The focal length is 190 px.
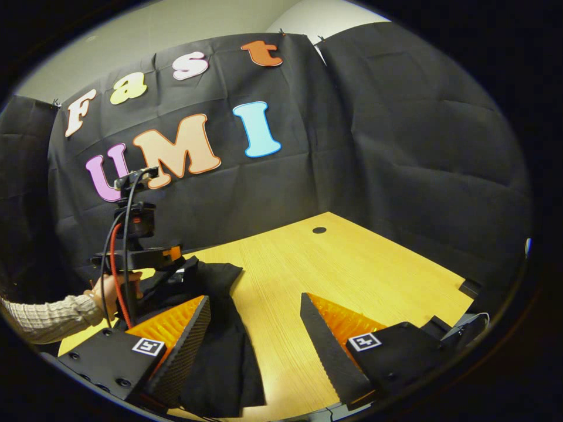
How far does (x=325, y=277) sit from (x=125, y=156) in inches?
38.18

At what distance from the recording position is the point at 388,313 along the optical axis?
0.958 ft

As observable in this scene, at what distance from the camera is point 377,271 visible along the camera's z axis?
1.430 feet

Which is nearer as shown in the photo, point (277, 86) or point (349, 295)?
point (349, 295)

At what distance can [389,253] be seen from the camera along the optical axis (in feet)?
1.64

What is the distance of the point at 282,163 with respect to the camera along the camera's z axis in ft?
2.74

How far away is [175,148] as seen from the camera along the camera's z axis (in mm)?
712

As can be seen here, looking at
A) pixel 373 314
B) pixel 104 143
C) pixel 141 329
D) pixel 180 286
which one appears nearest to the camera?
pixel 141 329

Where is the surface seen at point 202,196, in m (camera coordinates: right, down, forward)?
(-0.341, -0.077, 0.790)

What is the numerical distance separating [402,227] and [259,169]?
0.76 m

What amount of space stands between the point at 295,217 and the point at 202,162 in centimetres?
50.0

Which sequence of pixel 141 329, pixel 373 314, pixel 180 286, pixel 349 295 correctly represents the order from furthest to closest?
pixel 180 286 → pixel 349 295 → pixel 373 314 → pixel 141 329

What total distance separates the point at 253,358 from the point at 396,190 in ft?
3.07

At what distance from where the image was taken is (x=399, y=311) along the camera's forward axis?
0.947 feet

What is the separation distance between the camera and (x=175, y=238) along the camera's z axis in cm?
79.3

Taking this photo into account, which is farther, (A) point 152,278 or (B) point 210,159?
(B) point 210,159

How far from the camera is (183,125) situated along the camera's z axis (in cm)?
69.9

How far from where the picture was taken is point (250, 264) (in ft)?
1.85

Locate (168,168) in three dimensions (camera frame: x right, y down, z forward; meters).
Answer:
(-0.478, -0.225, 0.723)

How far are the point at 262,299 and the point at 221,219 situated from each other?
0.52 m

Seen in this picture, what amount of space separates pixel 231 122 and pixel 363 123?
64.1cm

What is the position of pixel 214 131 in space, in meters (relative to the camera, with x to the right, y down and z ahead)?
(-0.270, -0.402, 0.745)

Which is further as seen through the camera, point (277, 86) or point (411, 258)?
point (277, 86)
